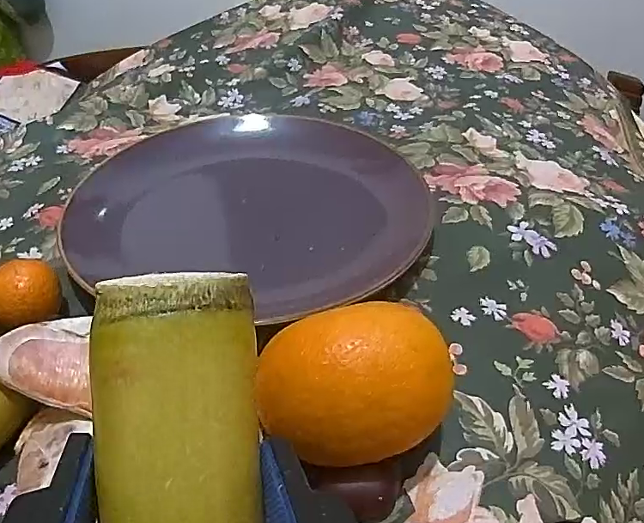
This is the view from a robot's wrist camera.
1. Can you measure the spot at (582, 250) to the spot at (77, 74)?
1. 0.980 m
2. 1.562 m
1. 0.980 m
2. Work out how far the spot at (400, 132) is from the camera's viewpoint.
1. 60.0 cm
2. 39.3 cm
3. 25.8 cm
2. 39.3 cm
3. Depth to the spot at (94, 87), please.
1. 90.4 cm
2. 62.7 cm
2. 62.7 cm
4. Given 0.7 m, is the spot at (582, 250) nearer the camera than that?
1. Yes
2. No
1. Yes
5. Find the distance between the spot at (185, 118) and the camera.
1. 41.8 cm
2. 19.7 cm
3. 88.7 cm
1. 41.8 cm
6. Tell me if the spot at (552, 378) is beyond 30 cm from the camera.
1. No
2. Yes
1. No
